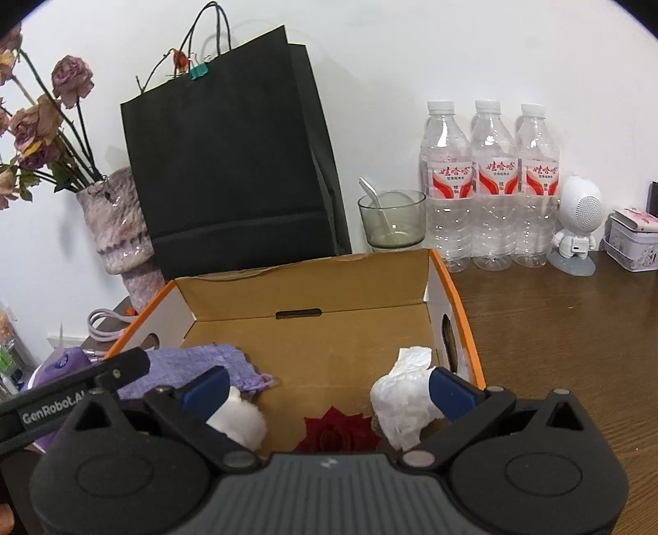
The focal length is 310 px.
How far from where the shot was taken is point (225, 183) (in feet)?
1.03

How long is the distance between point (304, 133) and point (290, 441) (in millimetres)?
276

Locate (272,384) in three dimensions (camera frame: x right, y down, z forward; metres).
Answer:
(-0.057, 0.086, 0.288)

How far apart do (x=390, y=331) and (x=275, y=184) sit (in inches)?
7.75

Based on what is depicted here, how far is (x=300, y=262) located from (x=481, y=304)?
0.22 meters

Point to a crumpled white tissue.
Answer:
[405,401]

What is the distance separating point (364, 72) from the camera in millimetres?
312

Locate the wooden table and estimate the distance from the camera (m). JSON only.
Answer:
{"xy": [555, 321], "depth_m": 0.273}

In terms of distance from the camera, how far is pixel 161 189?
327 millimetres

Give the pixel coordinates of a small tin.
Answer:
(633, 238)

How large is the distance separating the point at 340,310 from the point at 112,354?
26.4 cm

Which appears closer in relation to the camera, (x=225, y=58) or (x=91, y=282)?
(x=225, y=58)

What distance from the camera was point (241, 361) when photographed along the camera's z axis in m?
0.30

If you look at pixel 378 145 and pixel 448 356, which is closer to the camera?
pixel 448 356

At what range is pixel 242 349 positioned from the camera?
340 millimetres

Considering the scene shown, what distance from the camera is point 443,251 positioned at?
15.14 inches

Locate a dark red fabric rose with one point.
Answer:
(335, 434)

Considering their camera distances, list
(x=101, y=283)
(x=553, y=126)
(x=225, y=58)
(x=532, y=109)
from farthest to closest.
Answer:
(x=101, y=283) > (x=553, y=126) > (x=532, y=109) > (x=225, y=58)

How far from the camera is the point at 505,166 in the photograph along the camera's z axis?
29.9cm

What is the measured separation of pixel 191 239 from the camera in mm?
356

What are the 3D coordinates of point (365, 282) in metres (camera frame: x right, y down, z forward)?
(0.039, -0.015, 0.338)

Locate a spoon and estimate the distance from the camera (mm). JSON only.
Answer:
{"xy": [371, 191], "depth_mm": 399}
